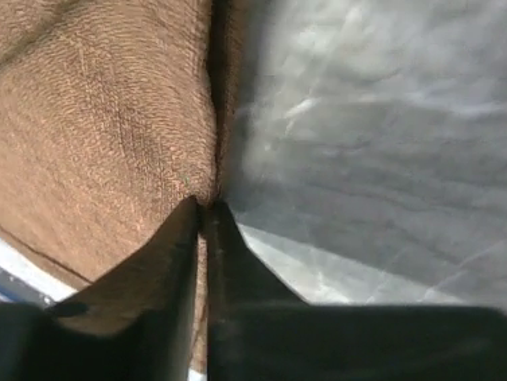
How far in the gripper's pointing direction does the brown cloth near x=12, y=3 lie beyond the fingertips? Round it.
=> Roughly 1in.
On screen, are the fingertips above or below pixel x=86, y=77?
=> Below.
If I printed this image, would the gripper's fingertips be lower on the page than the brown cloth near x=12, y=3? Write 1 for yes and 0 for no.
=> 1.
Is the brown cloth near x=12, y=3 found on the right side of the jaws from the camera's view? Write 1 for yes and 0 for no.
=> 0
